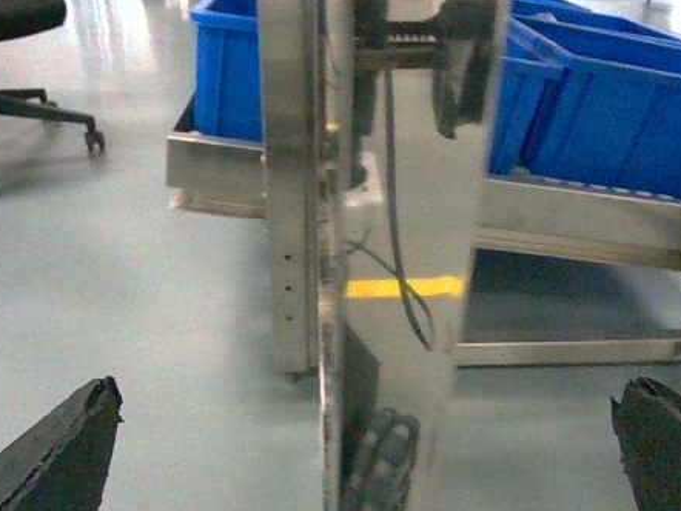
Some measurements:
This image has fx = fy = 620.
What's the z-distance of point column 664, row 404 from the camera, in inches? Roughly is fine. Approx. 4 inches.
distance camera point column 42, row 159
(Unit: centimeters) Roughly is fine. Approx. 165 centimeters.
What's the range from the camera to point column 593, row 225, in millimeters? Approx. 872 millimeters.
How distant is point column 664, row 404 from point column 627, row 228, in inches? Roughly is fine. Approx. 34 inches.
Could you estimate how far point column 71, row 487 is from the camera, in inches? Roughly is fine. Approx. 3 inches.
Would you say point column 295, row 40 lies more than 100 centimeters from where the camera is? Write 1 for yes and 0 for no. 0
